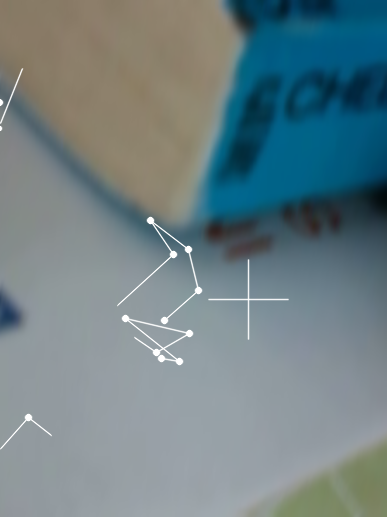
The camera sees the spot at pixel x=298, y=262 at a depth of 102 mm.
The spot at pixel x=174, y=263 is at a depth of 94 mm.
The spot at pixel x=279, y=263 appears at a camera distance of 100 mm.
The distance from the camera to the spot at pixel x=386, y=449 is 369 mm.
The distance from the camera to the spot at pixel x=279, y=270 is 100 mm.
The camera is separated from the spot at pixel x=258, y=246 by 101 mm.
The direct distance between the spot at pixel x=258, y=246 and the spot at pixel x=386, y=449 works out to 284 mm.
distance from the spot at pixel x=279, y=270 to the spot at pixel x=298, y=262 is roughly 3 mm
